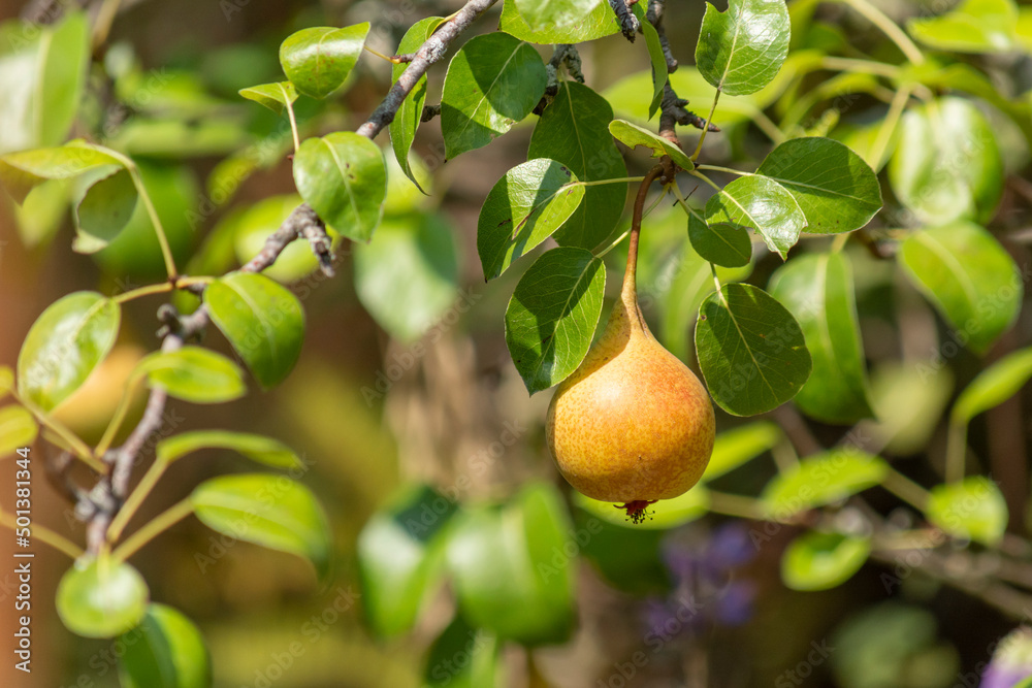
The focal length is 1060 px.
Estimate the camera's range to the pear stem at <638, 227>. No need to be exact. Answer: 368 mm
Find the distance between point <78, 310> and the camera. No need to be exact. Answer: 456 mm
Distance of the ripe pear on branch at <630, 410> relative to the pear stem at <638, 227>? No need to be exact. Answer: 63 mm
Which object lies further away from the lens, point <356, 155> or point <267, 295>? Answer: point <267, 295>
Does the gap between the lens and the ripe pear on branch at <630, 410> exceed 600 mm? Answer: no
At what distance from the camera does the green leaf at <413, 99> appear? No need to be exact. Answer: 371 mm
